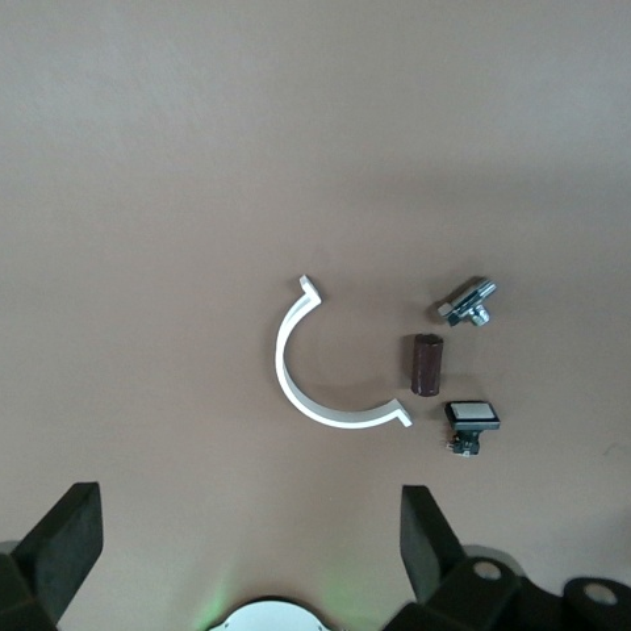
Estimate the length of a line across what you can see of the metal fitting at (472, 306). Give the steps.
True size ≈ 3.9 cm
Edges: (463, 293), (484, 323)
Apparent size = √((484 − 463)² + (323 − 293)²) = 37 px
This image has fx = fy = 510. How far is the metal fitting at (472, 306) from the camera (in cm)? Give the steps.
Depth = focal length × true size ÷ apparent size = 510 × 3.9 ÷ 37 = 53.8 cm
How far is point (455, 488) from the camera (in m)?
0.607
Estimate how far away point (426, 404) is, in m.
0.569
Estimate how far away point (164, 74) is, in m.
0.459
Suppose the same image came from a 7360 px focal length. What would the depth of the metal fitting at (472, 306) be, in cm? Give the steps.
Depth = focal length × true size ÷ apparent size = 7360 × 3.9 ÷ 37 = 775.8 cm
